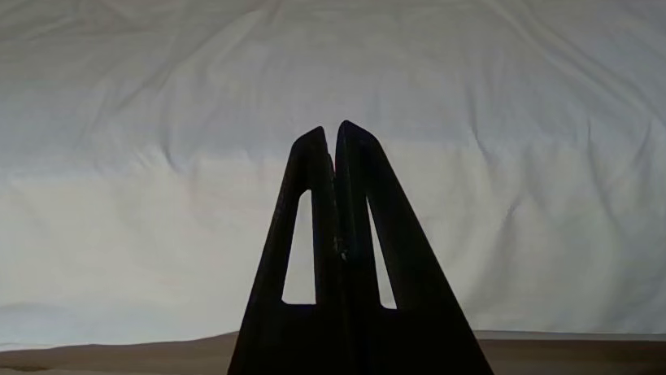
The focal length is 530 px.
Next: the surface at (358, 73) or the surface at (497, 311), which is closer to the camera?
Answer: The surface at (358, 73)
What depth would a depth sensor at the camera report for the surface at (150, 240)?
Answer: Approximately 45.0 centimeters
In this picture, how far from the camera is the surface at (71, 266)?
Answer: Approximately 48.5 centimeters
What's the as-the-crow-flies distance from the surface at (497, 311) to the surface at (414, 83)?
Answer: Approximately 21.6 centimeters
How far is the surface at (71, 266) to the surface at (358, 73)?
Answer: Approximately 32.1 centimeters
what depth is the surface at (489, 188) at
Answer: Approximately 39.9 centimeters
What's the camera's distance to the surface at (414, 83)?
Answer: Approximately 40.2 centimeters
